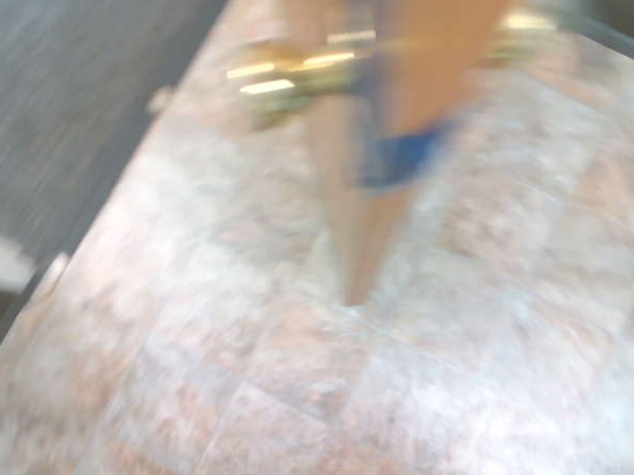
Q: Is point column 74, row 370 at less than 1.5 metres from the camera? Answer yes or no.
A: yes
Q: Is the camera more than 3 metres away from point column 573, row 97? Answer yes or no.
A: no
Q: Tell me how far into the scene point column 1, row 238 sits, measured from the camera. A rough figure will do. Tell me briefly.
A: About 1.2 metres.
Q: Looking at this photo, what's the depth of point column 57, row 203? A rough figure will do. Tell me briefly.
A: Somewhere near 1.2 metres.
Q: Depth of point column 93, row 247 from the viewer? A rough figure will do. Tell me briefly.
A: Depth: 1.2 metres.
